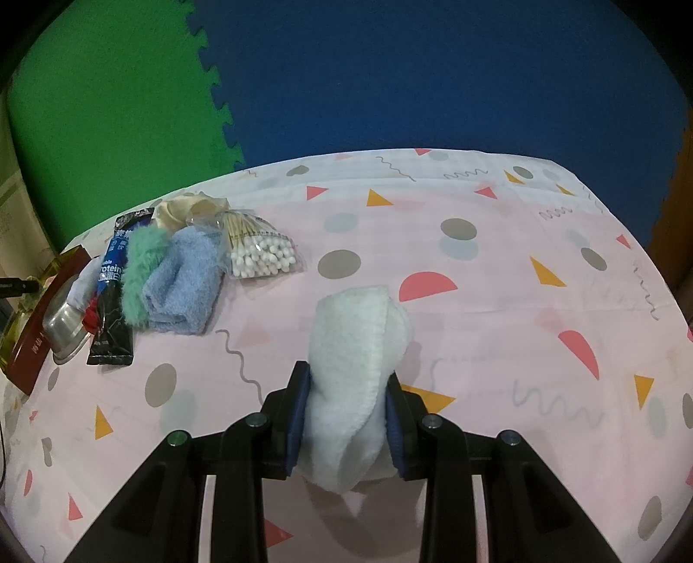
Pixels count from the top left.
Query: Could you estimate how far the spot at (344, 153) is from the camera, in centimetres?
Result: About 34.9 centimetres from the camera.
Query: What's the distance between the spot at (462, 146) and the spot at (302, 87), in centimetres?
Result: About 25.4 centimetres apart.
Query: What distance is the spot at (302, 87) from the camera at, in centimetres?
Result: The spot at (302, 87) sits about 28.8 centimetres away.
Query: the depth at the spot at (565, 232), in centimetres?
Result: Close to 18.8 centimetres.
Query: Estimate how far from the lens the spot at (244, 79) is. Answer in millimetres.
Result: Its depth is about 276 millimetres.
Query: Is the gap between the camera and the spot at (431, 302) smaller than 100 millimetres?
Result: No.
